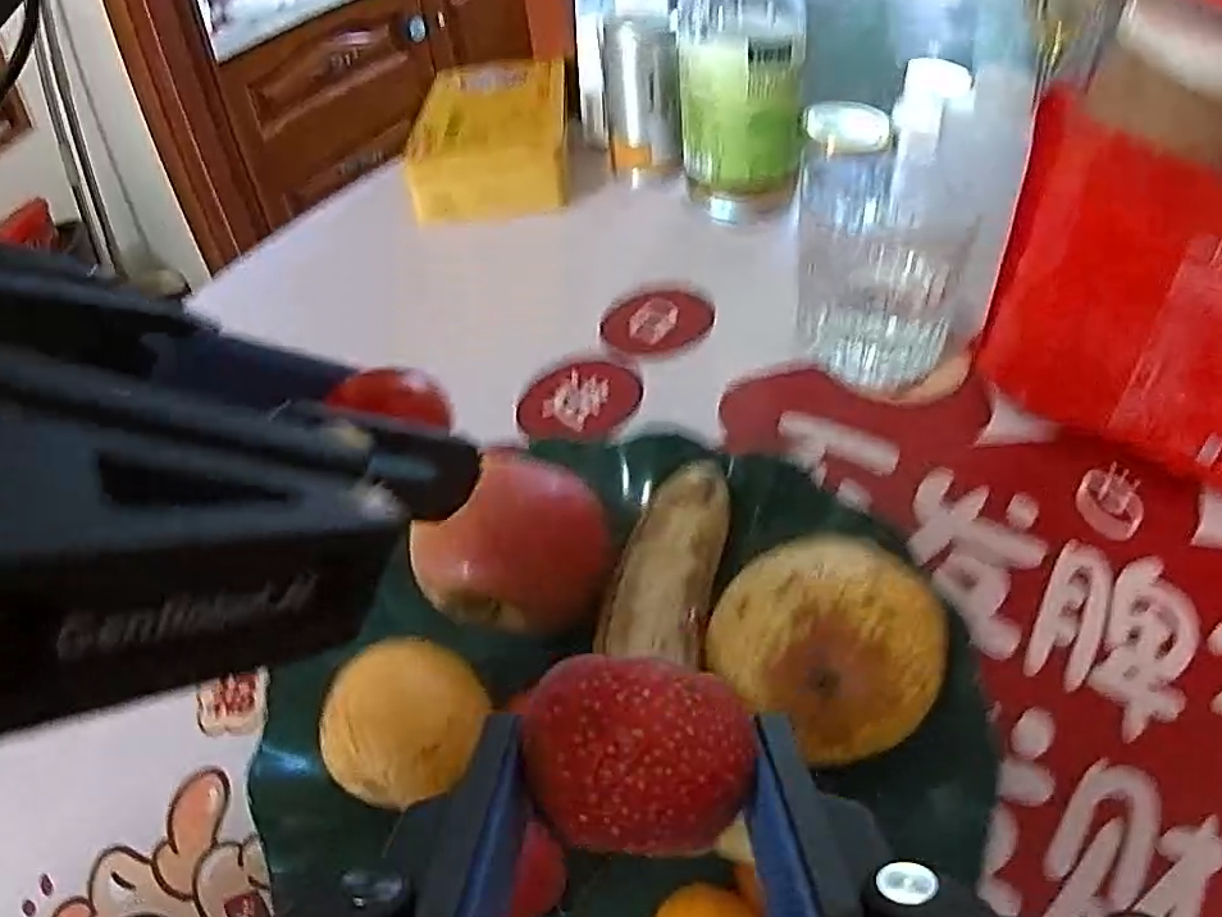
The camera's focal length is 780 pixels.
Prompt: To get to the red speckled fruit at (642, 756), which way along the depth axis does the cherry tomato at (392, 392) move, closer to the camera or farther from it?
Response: Closer.

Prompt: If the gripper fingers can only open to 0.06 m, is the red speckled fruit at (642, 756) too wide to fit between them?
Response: No.

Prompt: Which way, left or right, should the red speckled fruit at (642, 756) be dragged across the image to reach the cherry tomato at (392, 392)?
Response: Left.

